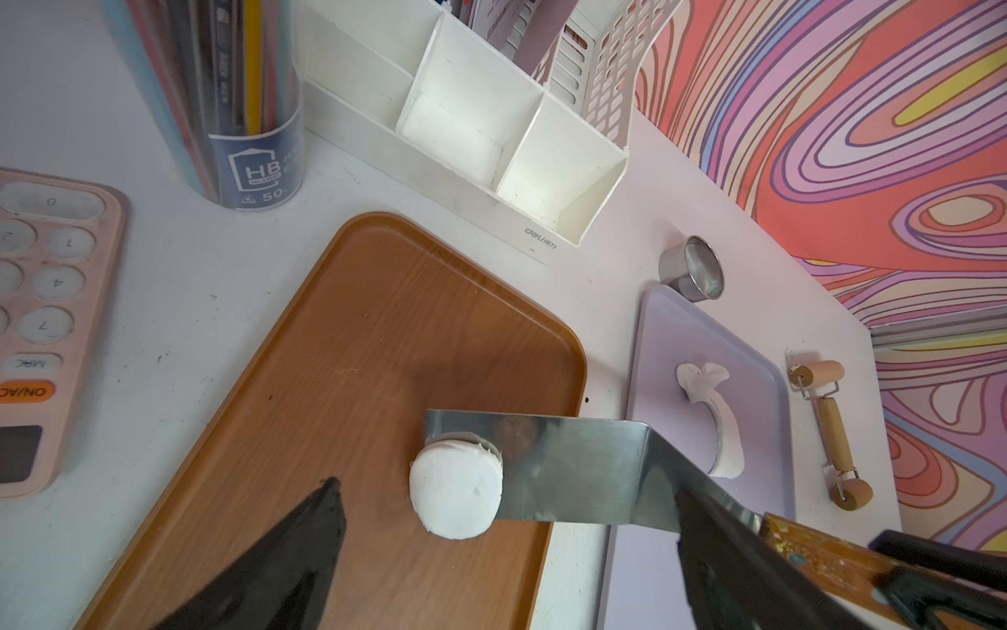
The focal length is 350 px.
- Does the small steel cup at (692, 268) measure less than 10 cm from side to side?
A: Yes
B: No
- A
- Identify the one closer to the camera: the dough at (728, 439) or the round white dumpling wrapper at (456, 492).
A: the dough
B: the round white dumpling wrapper
- B
- Is the lilac tray at (681, 337) nearer the camera than the brown tray at (353, 337), or is it the reverse?
A: the lilac tray
B: the brown tray
- B
